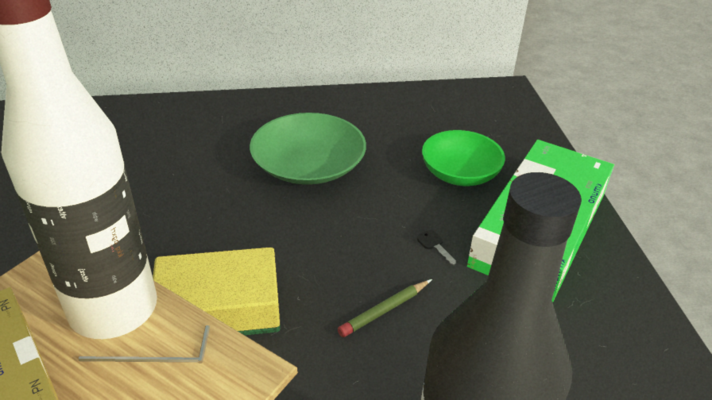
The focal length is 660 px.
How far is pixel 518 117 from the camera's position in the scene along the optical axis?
880 mm

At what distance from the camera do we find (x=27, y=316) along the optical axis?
0.446m

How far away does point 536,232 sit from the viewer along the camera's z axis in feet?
0.900

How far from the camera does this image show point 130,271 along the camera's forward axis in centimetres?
41.3

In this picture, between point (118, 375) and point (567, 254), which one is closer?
point (118, 375)

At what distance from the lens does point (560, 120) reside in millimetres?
2200

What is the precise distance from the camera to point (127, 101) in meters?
0.886

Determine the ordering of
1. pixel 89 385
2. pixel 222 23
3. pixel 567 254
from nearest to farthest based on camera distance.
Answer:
pixel 89 385
pixel 567 254
pixel 222 23

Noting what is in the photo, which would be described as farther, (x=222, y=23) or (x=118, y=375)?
(x=222, y=23)

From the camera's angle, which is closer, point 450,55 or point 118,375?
point 118,375

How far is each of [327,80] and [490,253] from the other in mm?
473

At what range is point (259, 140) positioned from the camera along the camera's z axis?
0.784m

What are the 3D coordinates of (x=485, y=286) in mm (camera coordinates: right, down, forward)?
(63, 42, 320)

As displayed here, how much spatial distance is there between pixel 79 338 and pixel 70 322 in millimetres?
12

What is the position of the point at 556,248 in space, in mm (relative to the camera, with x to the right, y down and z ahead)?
(86, 21, 283)

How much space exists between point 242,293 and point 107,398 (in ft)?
0.617

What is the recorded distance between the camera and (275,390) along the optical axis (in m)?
0.407

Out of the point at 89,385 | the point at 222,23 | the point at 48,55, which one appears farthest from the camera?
the point at 222,23

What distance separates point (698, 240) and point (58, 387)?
1.749 m

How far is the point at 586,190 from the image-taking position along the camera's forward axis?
0.693 m

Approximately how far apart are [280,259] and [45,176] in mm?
339

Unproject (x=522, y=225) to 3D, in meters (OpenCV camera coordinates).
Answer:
(0.070, 0.011, 0.276)

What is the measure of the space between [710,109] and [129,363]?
7.711 ft
